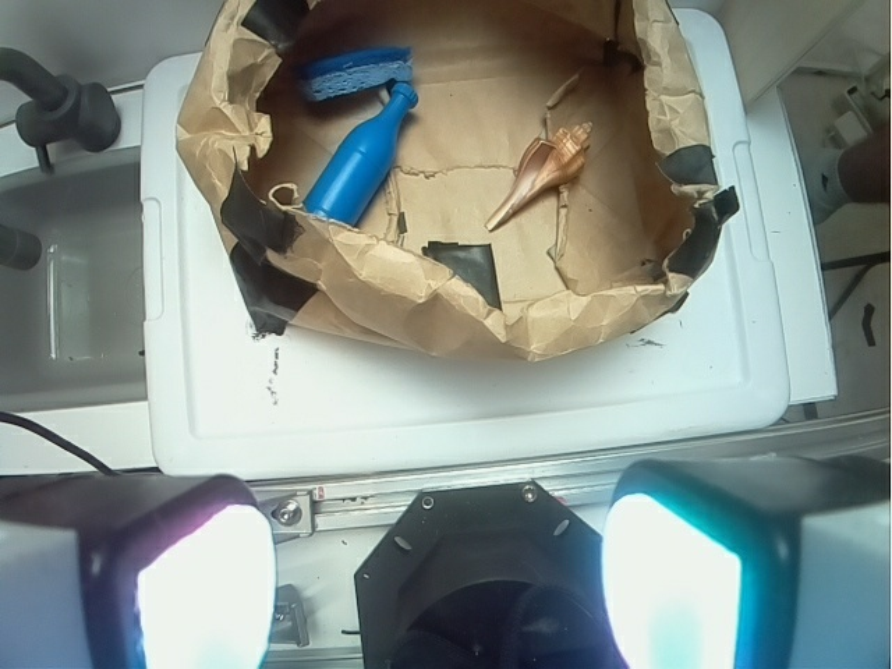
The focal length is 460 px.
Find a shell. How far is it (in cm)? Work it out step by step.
Pixel: (541, 170)
Opposite edges: (524, 153), (548, 190)
Span in pixels = sqrt((548 - 524)**2 + (190 - 153)**2) = 44 px
Physical span ~ 2.8 cm
Depth = focal length * physical span / span in pixels = 460 * 2.8 / 44 = 29.3 cm
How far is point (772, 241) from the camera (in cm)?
29.7
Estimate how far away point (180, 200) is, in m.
0.300
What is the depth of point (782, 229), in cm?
29.8
